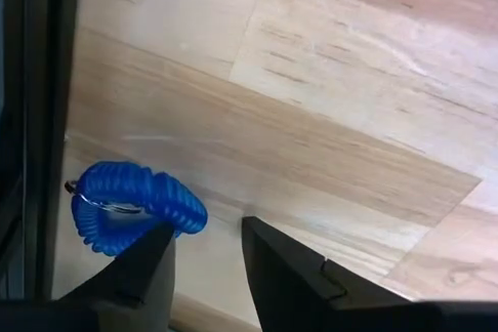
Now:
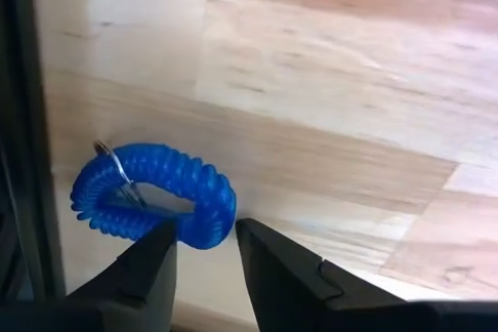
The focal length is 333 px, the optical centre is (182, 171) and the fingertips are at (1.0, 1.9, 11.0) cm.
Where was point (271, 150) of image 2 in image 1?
[297, 143]
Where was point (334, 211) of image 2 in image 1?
[347, 214]
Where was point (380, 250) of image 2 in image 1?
[386, 259]
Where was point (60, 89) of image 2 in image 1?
[91, 52]
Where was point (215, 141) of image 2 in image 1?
[242, 127]
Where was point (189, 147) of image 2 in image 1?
[214, 129]
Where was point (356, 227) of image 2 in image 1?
[366, 233]
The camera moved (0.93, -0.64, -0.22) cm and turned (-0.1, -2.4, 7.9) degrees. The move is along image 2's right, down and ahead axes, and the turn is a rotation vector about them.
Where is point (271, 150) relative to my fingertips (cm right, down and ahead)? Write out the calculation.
Same point in image 1: (297, 143)
Lens distortion: small
Corrected for the turn = (297, 143) rotated by (0.1, 2.4, -7.9) degrees = (308, 125)
Shift in x = 308 - 271 = 37 px
Pixels from centre = 308 - 182 = 126 px
Depth = (focal length × move right - pixels from centre × move ahead) / shift = (333 × 0.93 - 126 × (-0.22)) / 37 = (309.69 - (-27.72)) / 37 = 337.41 / 37 = 9.1 cm
Right of the camera = (x - centre x) × depth / focal length = (271 - 182) × 9.1 / 333 = 2.4 cm
Down from the camera = (y - centre y) × depth / focal length = (150 - 171) × 9.1 / 333 = -0.6 cm
From the fingertips = (right, down, depth) - fingertips = (2.4, -0.6, 9.1) - (1.0, 1.9, 11.0) = (1.4, -2.5, -1.9) cm
If I closed now, would that point be between the fingertips? no
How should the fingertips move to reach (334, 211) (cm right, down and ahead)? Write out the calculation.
Same point in image 1: (347, 214)
Lens distortion: small
Corrected for the turn = (347, 214) rotated by (0.1, 2.4, -7.9) degrees = (369, 190)
Shift in x = 369 - 334 = 35 px
Pixels from centre = 369 - 182 = 187 px
Depth = (focal length × move right - pixels from centre × move ahead) / shift = (333 × 0.93 - 187 × (-0.22)) / 35 = (309.69 - (-41.14)) / 35 = 350.83 / 35 = 10.0 cm
Right of the camera = (x - centre x) × depth / focal length = (334 - 182) × 10.0 / 333 = 4.6 cm
Down from the camera = (y - centre y) × depth / focal length = (211 - 171) × 10.0 / 333 = 1.2 cm
From the fingertips = (right, down, depth) - fingertips = (4.6, 1.2, 10.0) - (1.0, 1.9, 11.0) = (3.6, -0.7, -1.0) cm
If I closed now, would that point be between the fingertips? maybe
